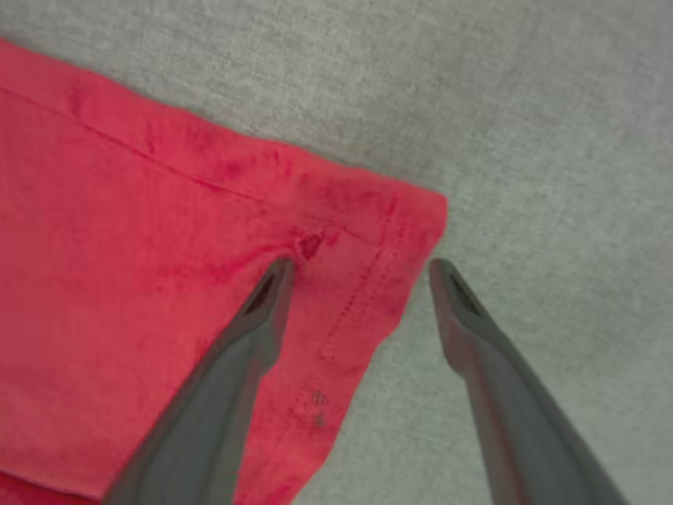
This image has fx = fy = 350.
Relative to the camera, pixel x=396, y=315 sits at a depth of 0.117 meters.
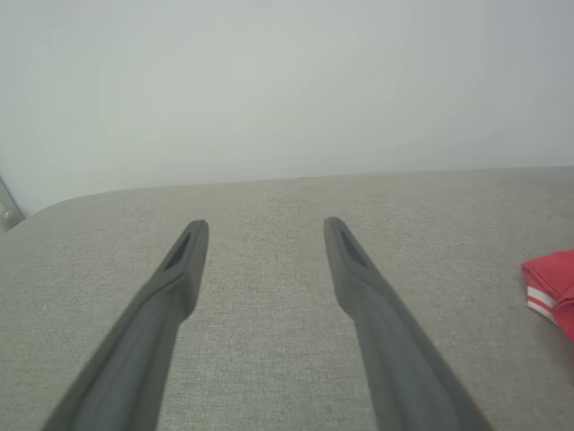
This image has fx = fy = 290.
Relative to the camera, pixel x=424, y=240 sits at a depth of 0.294 meters.
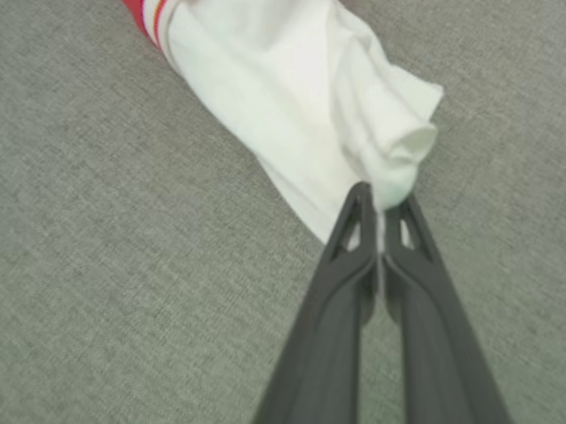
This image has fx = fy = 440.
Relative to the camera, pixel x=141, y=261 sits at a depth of 0.161 meters.
